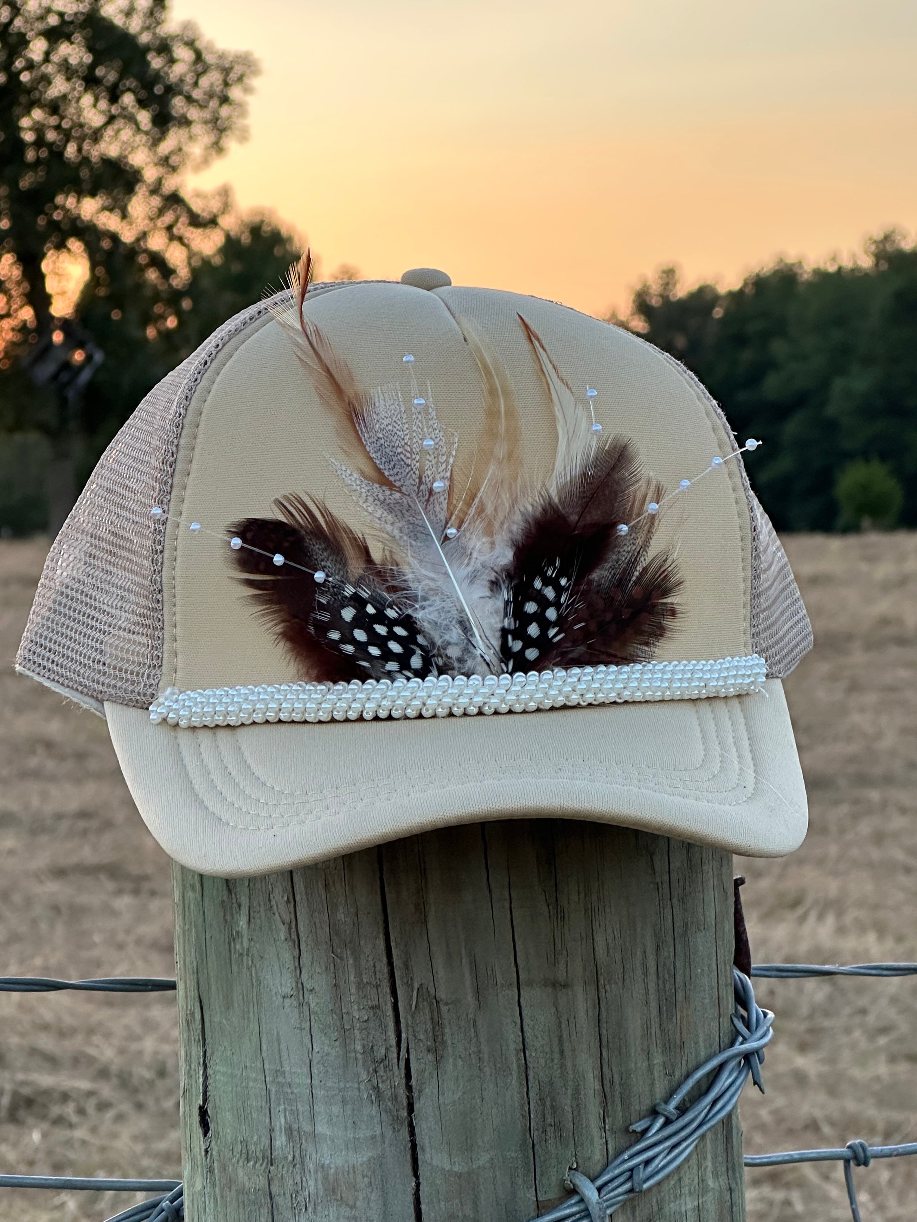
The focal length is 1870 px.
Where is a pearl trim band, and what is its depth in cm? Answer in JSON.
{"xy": [462, 693], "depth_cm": 45.7}
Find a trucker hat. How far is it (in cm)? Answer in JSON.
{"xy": [427, 584], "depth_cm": 47.3}
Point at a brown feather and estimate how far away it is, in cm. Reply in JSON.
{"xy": [588, 570], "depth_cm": 48.2}
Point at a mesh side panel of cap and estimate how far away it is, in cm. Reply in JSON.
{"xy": [115, 555], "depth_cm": 50.0}
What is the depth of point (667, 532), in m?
0.493
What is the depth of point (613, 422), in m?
0.494
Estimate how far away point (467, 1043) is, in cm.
45.8
